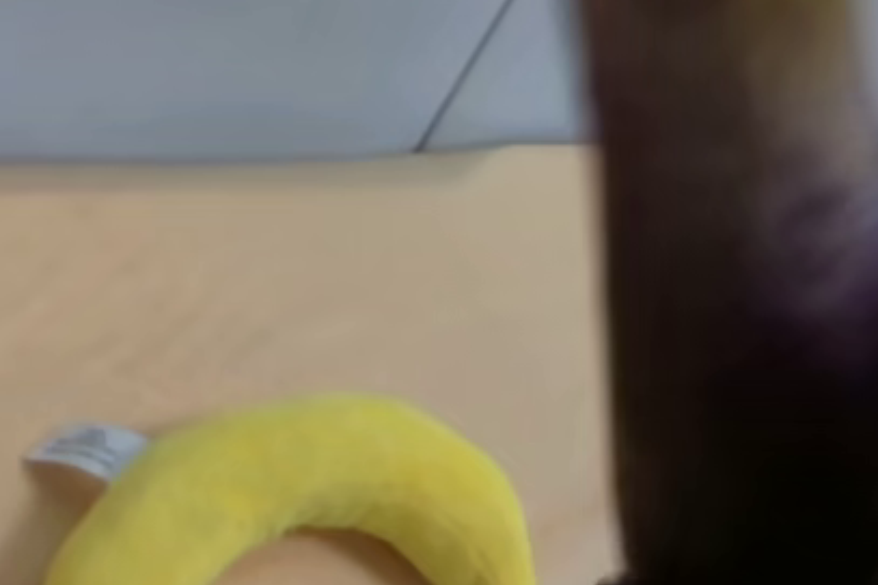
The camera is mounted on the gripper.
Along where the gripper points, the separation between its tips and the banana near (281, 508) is 24.5 cm.
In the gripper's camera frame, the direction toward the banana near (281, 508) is down.
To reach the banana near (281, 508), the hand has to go left.
